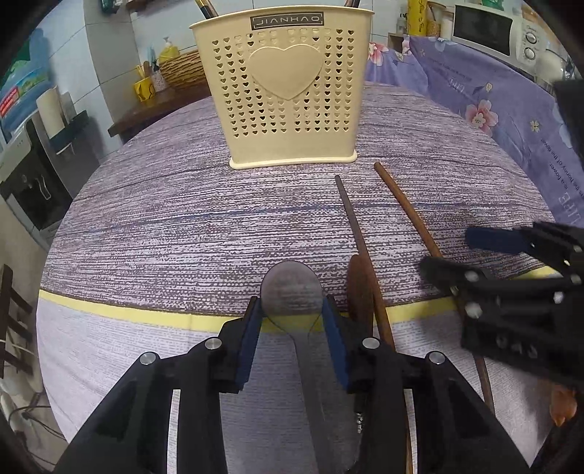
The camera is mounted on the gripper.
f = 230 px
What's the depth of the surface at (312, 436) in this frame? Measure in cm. Somewhere near 8.3 centimeters.
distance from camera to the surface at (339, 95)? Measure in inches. Depth: 6.1 inches.
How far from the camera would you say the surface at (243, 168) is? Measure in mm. About 212 millimeters from the camera.
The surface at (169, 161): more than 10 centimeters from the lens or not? Yep
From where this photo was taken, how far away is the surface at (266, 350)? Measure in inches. 4.5 inches or so.
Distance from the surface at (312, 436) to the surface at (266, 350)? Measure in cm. About 5.6 centimeters, straight-line.
